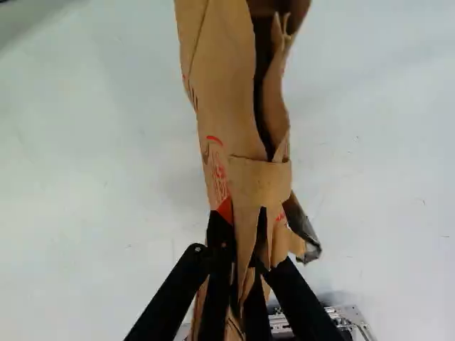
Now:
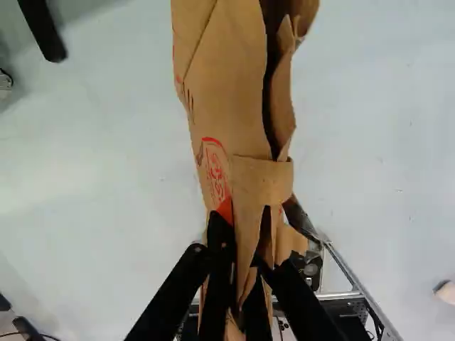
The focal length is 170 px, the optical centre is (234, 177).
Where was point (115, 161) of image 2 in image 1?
[68, 226]
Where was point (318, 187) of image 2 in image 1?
[341, 241]
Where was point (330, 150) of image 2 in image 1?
[355, 195]
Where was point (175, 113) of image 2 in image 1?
[138, 161]
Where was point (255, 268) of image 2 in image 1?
on the gripper
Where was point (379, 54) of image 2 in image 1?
[414, 62]
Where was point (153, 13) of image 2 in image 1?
[94, 31]
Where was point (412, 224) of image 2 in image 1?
out of view
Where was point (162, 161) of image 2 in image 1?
[128, 223]
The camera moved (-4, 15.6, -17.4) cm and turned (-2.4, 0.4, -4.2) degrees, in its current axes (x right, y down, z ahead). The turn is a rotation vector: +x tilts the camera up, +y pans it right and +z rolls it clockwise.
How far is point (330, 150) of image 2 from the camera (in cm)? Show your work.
In image 1: (355, 195)
Lens distortion: small
With the camera's turn undone = (355, 195) rotated by (2.4, -0.4, 4.2) degrees = (351, 196)
Shift in y = 196 - 150 = 46 px
Pixels from centre = 196 - 177 = 19 px
Depth = (focal length * move down - pixels from centre * move ahead) / shift = (170 * 15.6 - 19 * (-17.4)) / 46 = (2652 - (-330.6)) / 46 = 2982.6 / 46 = 64.8 cm
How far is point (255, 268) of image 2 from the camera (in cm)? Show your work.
In image 1: it moves with the camera, so can't triangulate
Estimated depth ≈ 11.0 cm
